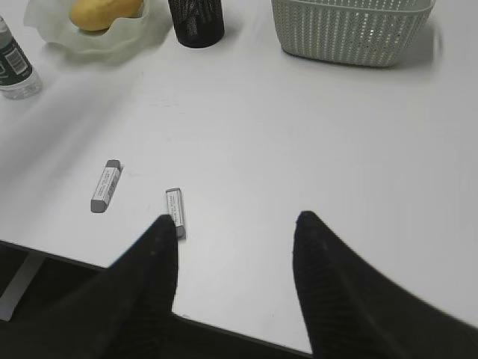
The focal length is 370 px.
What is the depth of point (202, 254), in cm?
35.8
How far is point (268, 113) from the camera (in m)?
0.464
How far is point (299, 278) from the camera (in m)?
0.113
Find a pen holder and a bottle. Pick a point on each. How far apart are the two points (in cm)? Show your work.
Pen holder: at (197, 22), depth: about 52.4 cm
Bottle: at (14, 67), depth: about 47.3 cm
Gap in the image plane: about 24.1 cm
Depth gap = 52.4 - 47.3 = 5.1 cm
Straight-line distance = sqrt(gap in the image plane^2 + depth gap^2) = sqrt(24.1^2 + 5.1^2) = 24.6 cm
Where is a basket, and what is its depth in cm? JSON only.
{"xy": [351, 29], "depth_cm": 45.2}
